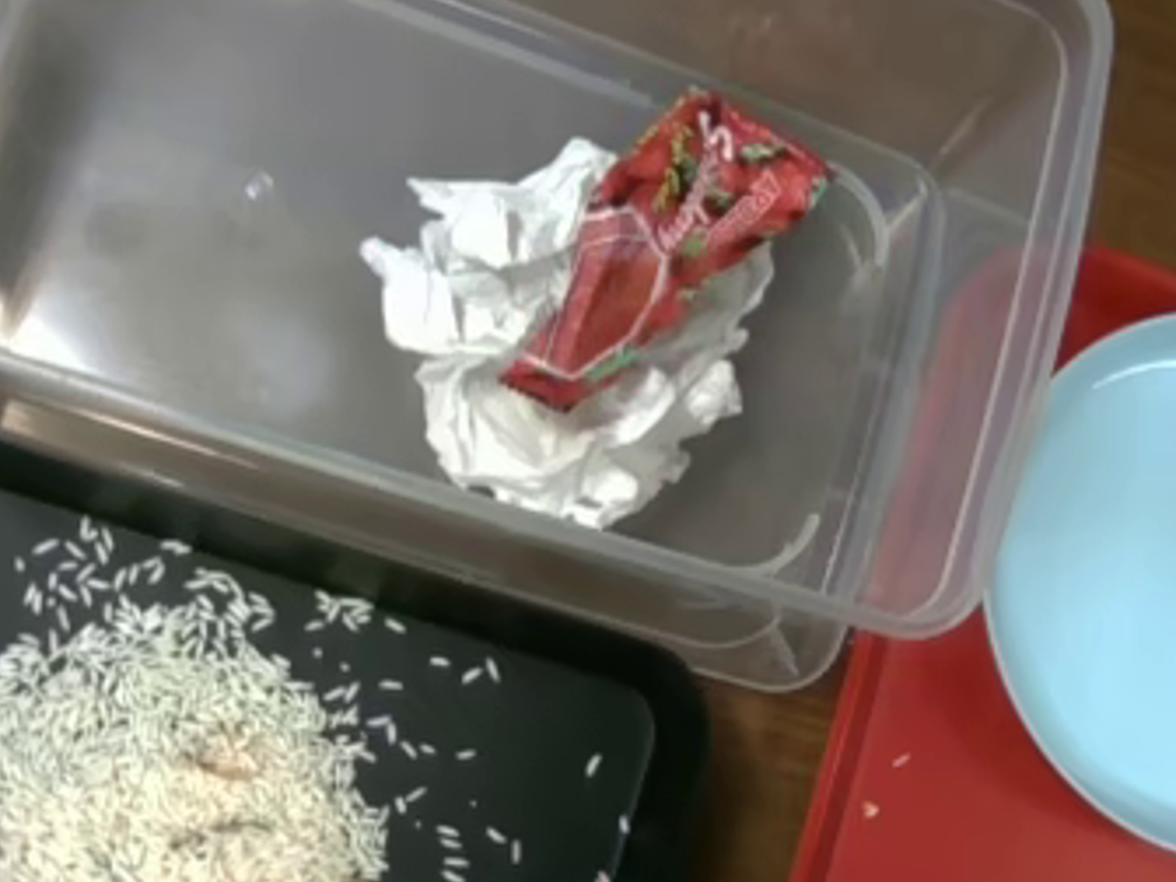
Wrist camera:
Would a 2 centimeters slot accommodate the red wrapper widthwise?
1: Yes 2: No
2

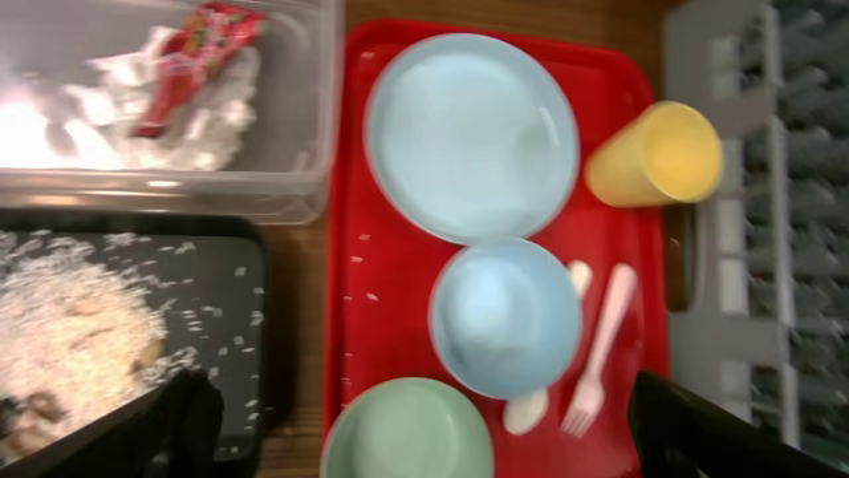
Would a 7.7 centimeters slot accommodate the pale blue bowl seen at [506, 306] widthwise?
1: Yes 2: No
2

